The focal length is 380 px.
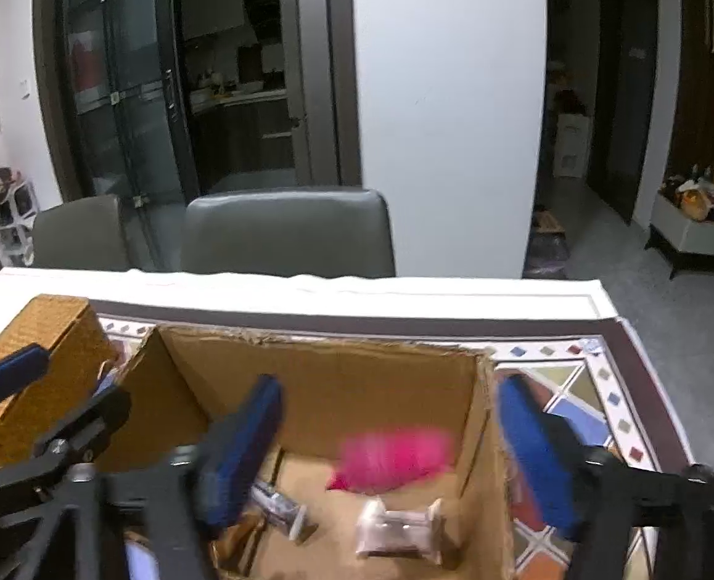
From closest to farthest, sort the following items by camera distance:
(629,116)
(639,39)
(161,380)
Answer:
(161,380), (639,39), (629,116)

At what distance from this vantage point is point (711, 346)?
3.861 ft

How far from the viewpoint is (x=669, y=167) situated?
1.593 metres

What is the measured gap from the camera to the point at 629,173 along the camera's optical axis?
2.121m

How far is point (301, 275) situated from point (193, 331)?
0.335 metres

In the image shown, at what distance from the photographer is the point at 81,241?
738 millimetres

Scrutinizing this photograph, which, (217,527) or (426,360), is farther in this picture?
(426,360)

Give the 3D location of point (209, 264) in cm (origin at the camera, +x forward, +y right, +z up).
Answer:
(62.4, -25.6, 4.3)

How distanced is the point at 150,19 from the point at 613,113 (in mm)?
3199

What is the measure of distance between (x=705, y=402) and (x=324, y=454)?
1.574 metres

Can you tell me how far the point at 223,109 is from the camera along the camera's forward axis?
303.2 centimetres

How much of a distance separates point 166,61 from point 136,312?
118.2 centimetres

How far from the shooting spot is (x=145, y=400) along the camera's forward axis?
0.235 m

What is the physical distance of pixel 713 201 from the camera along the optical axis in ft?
4.357

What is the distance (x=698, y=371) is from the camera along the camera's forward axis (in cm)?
109.8

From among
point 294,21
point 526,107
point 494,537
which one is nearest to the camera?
point 494,537

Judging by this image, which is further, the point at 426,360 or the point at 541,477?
the point at 426,360

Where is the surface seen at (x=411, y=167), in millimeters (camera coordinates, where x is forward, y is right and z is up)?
(1205, 177, 406)

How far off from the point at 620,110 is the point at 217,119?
3.442 metres

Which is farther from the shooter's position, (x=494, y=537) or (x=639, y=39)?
(x=639, y=39)

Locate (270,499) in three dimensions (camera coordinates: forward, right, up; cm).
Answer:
(25.4, -6.8, -15.9)

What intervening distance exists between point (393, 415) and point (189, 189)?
151.9 centimetres

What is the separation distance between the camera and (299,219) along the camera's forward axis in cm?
59.1
